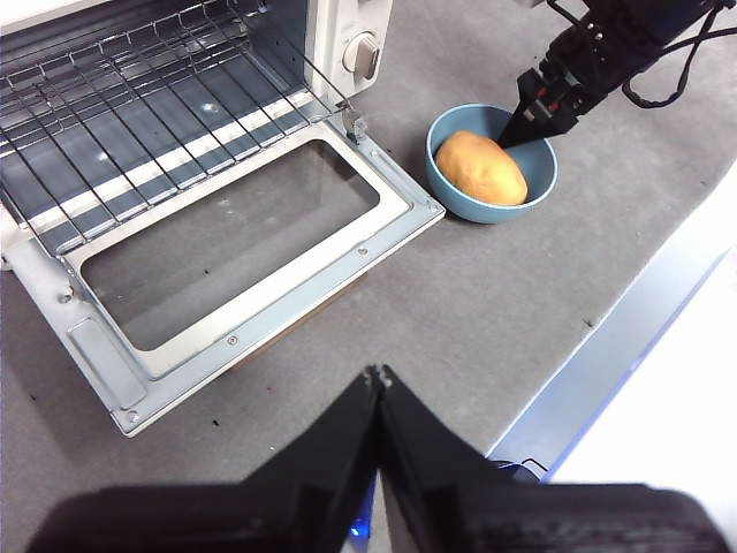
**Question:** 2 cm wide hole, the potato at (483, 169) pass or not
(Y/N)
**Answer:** N

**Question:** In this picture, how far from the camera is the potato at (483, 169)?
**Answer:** Depth: 45.5 cm.

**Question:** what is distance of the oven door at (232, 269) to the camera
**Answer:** Looks like 43.7 cm.

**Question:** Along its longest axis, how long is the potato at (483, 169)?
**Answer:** around 8.9 cm

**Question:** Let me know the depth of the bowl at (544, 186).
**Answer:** It's roughly 46.6 cm from the lens.

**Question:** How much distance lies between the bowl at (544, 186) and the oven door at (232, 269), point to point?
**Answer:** 28.1 cm

